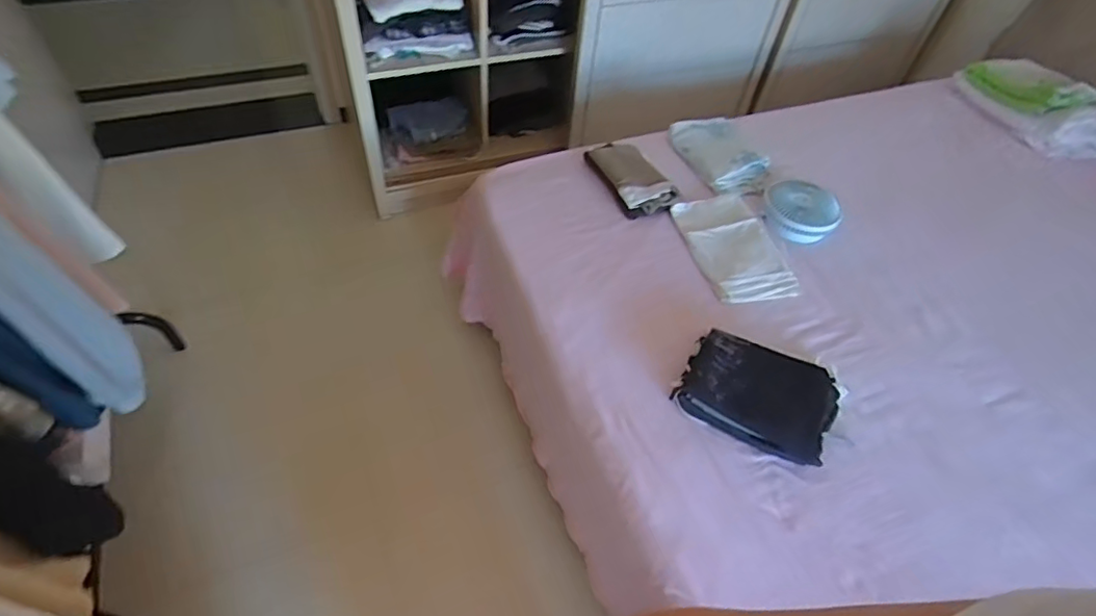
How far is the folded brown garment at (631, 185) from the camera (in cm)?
146.8
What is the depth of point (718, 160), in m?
1.52
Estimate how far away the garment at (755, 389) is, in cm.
109.8
